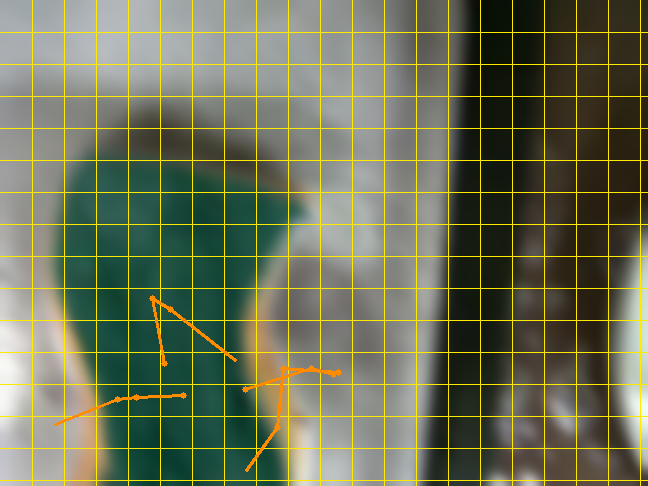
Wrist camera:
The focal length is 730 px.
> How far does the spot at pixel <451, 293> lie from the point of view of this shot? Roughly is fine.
10 inches.
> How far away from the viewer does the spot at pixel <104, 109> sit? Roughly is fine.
9 inches.
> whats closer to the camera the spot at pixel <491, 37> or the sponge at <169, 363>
The sponge at <169, 363>.
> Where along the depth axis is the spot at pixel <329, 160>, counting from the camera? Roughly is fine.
9 inches.
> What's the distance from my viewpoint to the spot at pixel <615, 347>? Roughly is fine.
10 inches.
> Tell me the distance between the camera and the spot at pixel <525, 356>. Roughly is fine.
10 inches.
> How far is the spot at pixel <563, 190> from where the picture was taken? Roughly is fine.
10 inches.
